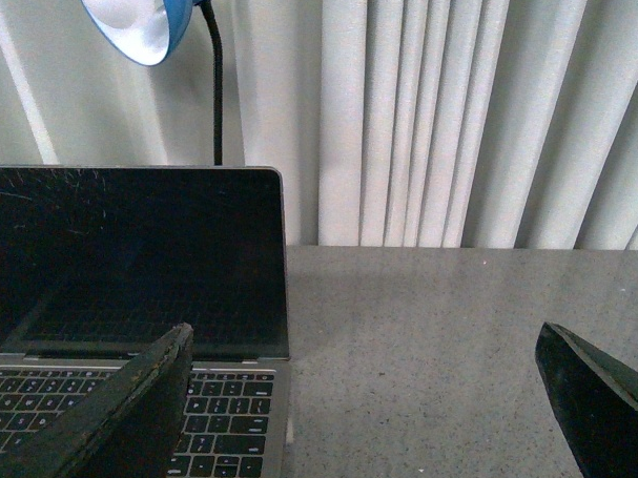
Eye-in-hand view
| which farther point (78, 47) vs the blue-shaded lamp at pixel (146, 18) | Point (78, 47) |
| point (447, 246) minus point (169, 416) depth | 545 mm |
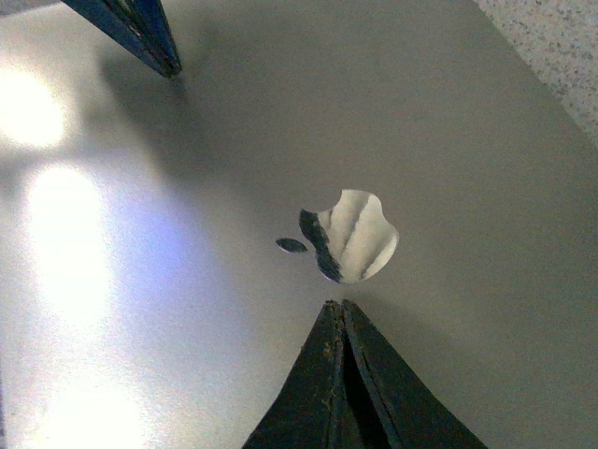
| which farther the lid at pixel (234, 140) vs point (123, 345) | The lid at pixel (234, 140) |
| point (333, 169) minus point (199, 311) depth | 24 mm |
